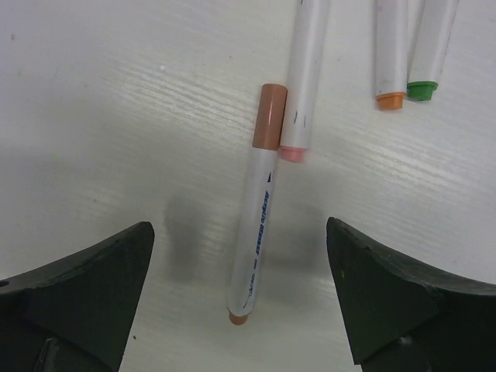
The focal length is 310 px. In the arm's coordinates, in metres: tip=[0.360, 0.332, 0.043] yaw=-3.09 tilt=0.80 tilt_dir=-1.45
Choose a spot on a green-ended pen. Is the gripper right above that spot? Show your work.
Green-ended pen: at (426, 46)
Spot straight below the gripper: (240, 224)
Offset right in the image ≈ 0.085 m
Offset up in the image ≈ 0.082 m
Image right, in the arm's axes = (cos(yaw), sin(yaw)) = (cos(-3.09), sin(-3.09)) = (-0.999, -0.052)
Image up, in the arm's axes = (-sin(yaw), cos(yaw)) = (0.052, -0.999)
Move = offset right · image right + offset up · image up = 0.085 · (-0.999, -0.052) + 0.082 · (0.052, -0.999) = (-0.081, -0.086) m
Target = tip + move = (0.360, 0.332) + (-0.081, -0.086) = (0.279, 0.246) m
Length of the move = √((-0.081)² + (-0.086)²) = 0.118 m
Lined up (within 0.02 m)? 0.118 ≥ 0.02, so no
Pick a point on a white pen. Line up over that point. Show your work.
White pen: at (256, 225)
Spot straight below the gripper: (240, 224)
Offset right in the image ≈ 0.008 m
Offset up in the image ≈ 0.000 m
Image right, in the arm's axes = (cos(yaw), sin(yaw)) = (cos(-3.09), sin(-3.09)) = (-0.999, -0.052)
Image up, in the arm's axes = (-sin(yaw), cos(yaw)) = (0.052, -0.999)
Move = offset right · image right + offset up · image up = 0.008 · (-0.999, -0.052) + 0.000 · (0.052, -0.999) = (-0.008, 0.000) m
Target = tip + move = (0.360, 0.332) + (-0.008, 0.000) = (0.352, 0.332) m
Length of the move = √((-0.008)² + 0.000²) = 0.008 m
Lined up before the move (within 0.02 m)? 0.008 < 0.02, so yes
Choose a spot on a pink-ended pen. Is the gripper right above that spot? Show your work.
Pink-ended pen: at (306, 77)
Spot straight below the gripper: (240, 224)
Offset right in the image ≈ 0.033 m
Offset up in the image ≈ 0.070 m
Image right, in the arm's axes = (cos(yaw), sin(yaw)) = (cos(-3.09), sin(-3.09)) = (-0.999, -0.052)
Image up, in the arm's axes = (-sin(yaw), cos(yaw)) = (0.052, -0.999)
Move = offset right · image right + offset up · image up = 0.033 · (-0.999, -0.052) + 0.070 · (0.052, -0.999) = (-0.029, -0.072) m
Target = tip + move = (0.360, 0.332) + (-0.029, -0.072) = (0.331, 0.260) m
Length of the move = √((-0.029)² + (-0.072)²) = 0.078 m
Lined up (within 0.02 m)? 0.078 ≥ 0.02, so no
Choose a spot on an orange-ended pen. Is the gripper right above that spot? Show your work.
Orange-ended pen: at (392, 54)
Spot straight below the gripper: (240, 224)
Offset right in the image ≈ 0.071 m
Offset up in the image ≈ 0.079 m
Image right, in the arm's axes = (cos(yaw), sin(yaw)) = (cos(-3.09), sin(-3.09)) = (-0.999, -0.052)
Image up, in the arm's axes = (-sin(yaw), cos(yaw)) = (0.052, -0.999)
Move = offset right · image right + offset up · image up = 0.071 · (-0.999, -0.052) + 0.079 · (0.052, -0.999) = (-0.067, -0.083) m
Target = tip + move = (0.360, 0.332) + (-0.067, -0.083) = (0.293, 0.249) m
Length of the move = √((-0.067)² + (-0.083)²) = 0.107 m
Lined up (within 0.02 m)? 0.107 ≥ 0.02, so no
